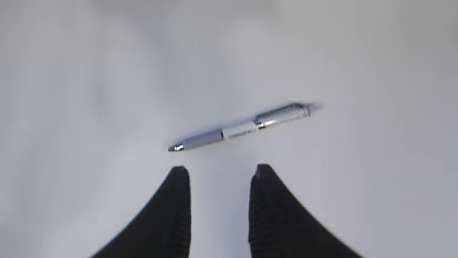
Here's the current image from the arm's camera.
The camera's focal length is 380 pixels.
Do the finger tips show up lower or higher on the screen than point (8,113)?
lower
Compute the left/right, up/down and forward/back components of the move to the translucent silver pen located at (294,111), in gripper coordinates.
right: 3.0 in, then down: 3.4 in, then forward: 8.5 in
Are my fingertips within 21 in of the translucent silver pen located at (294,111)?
yes
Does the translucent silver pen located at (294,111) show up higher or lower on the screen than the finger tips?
higher
